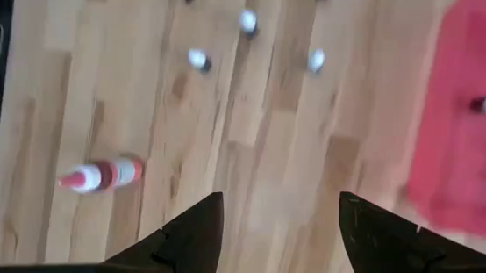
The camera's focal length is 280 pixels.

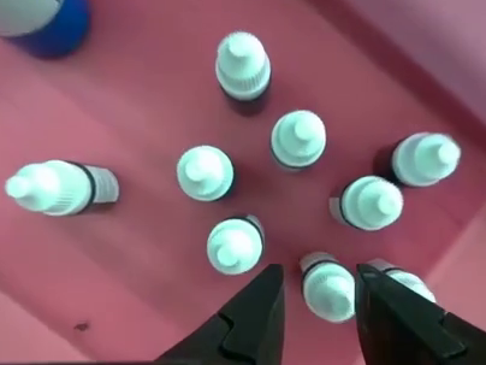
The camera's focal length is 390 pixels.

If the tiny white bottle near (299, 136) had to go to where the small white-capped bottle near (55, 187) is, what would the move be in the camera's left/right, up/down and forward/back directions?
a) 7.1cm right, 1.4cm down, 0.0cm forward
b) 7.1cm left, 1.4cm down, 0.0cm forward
b

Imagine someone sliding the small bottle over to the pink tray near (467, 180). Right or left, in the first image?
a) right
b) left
a

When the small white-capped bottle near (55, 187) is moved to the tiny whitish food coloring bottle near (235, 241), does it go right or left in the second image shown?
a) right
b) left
a

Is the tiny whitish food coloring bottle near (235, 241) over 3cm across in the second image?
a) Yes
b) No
b

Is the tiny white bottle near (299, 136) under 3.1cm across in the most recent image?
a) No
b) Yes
b

